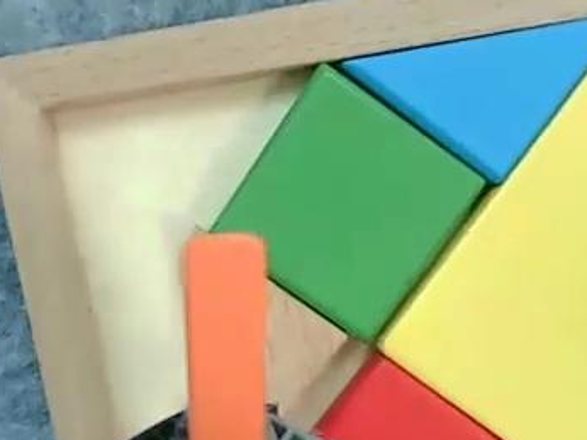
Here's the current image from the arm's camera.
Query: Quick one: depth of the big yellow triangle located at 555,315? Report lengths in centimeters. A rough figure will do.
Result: Close to 14cm.
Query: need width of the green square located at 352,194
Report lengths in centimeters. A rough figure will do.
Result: I'd put it at 4cm.
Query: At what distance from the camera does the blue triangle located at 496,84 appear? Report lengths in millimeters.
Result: Somewhere near 130mm.
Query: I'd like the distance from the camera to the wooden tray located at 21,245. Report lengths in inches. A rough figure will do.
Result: 6in.
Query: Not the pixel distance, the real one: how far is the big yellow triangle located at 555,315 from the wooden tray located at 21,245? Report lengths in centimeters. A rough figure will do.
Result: ~10cm
